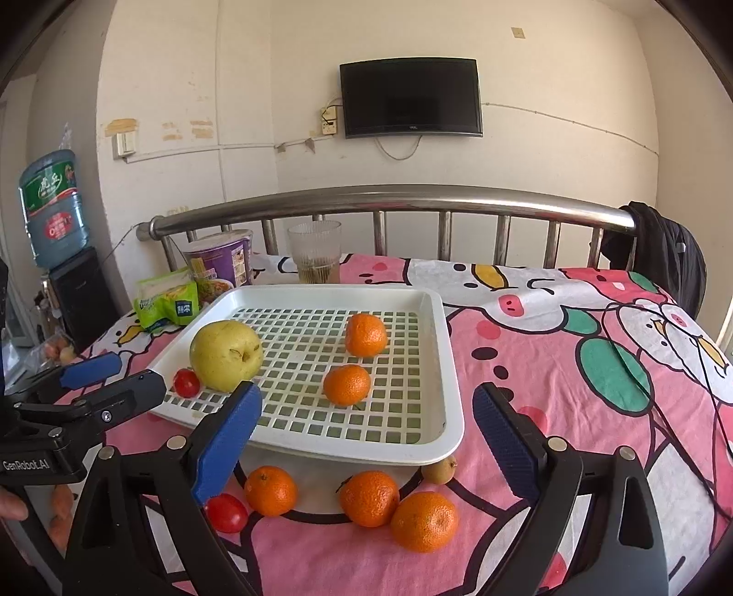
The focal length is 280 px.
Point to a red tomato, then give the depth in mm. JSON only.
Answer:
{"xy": [187, 383], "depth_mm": 229}

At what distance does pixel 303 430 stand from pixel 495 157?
5.337 ft

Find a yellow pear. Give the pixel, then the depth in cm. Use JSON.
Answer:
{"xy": [227, 355], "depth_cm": 21.9}

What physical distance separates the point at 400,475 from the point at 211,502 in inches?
5.46

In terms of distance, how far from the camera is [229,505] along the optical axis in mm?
136

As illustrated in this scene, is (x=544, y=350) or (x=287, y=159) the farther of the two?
(x=287, y=159)

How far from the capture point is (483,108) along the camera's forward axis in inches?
45.98

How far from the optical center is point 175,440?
6.6 centimetres

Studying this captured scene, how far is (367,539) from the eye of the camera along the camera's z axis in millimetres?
137

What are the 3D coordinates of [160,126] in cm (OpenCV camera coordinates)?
(-77.8, -68.5, 69.3)

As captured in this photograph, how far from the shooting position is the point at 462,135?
1.248m

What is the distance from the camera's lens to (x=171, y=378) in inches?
10.25

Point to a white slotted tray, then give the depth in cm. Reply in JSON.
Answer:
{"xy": [451, 376], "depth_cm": 22.4}

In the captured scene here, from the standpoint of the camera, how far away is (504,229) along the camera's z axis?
54.8 cm

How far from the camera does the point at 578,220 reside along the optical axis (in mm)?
483

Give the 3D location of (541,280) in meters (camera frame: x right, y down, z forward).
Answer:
(0.336, -0.050, 0.456)

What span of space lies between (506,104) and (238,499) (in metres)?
1.821

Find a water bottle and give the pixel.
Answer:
(53, 206)

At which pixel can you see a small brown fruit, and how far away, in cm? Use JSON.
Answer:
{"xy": [439, 470], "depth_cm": 16.3}

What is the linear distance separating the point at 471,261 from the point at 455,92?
3.277ft

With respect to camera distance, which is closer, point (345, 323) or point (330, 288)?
point (345, 323)

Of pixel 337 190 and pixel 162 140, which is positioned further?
pixel 162 140
